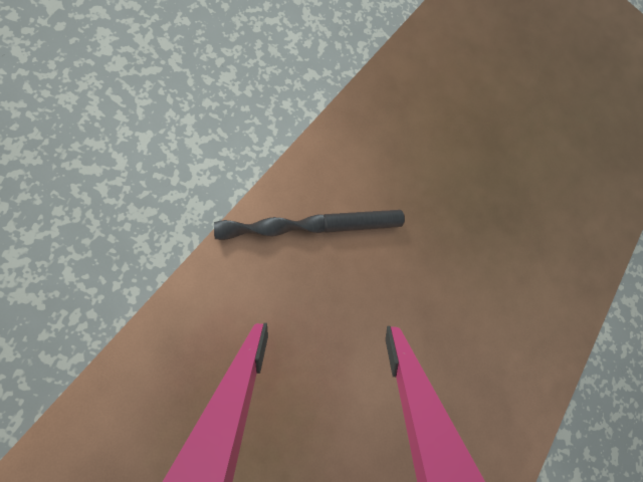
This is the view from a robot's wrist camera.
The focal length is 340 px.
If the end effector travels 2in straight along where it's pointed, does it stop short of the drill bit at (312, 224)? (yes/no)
Yes
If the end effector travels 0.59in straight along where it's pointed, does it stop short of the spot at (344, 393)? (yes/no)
Yes
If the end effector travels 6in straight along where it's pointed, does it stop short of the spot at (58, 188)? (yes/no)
No
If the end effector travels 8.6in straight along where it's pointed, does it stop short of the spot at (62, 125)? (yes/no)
No
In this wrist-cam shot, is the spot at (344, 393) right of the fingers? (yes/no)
Yes
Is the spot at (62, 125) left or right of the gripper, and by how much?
150mm to the left
